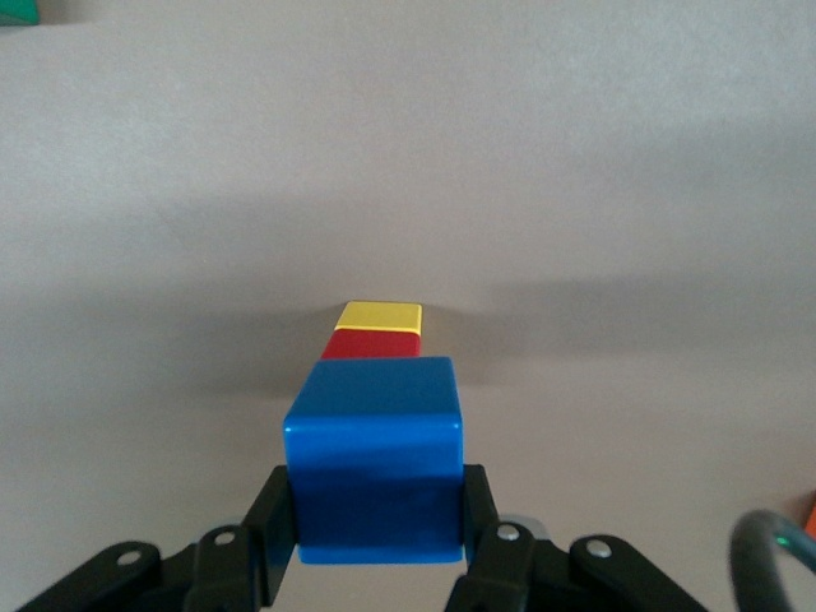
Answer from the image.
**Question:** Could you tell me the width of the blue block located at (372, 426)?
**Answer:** Approximately 49 mm

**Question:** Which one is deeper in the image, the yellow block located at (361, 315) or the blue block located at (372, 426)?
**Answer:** The yellow block

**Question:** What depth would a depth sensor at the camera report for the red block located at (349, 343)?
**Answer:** Approximately 263 mm

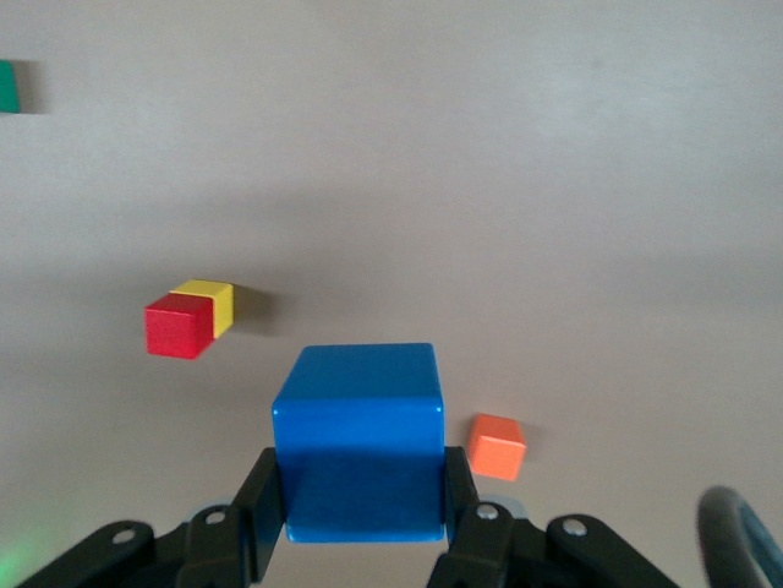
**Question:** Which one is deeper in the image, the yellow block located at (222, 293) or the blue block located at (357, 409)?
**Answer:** The yellow block

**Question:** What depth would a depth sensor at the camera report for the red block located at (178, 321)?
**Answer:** Approximately 441 mm

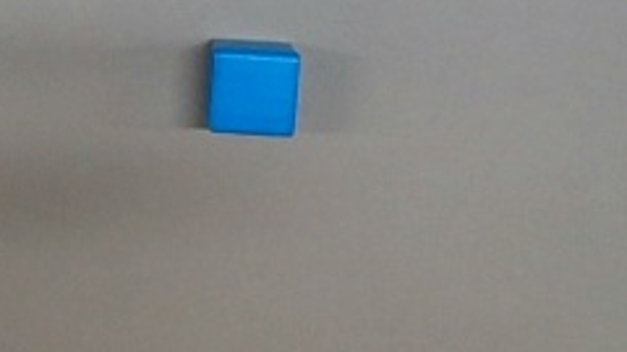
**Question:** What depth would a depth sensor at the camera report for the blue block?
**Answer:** Approximately 579 mm

